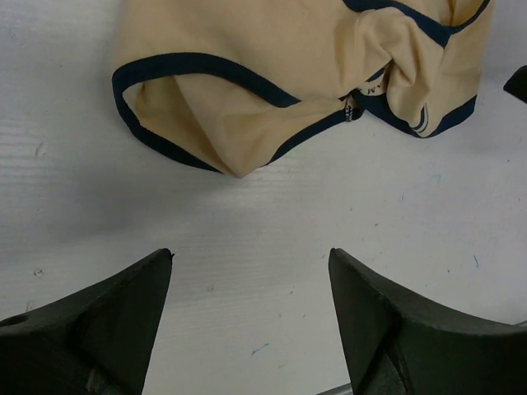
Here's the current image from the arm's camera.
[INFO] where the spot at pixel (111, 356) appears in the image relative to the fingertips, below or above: below
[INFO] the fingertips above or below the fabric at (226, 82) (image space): below
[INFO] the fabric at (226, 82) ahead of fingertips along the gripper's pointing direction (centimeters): 4
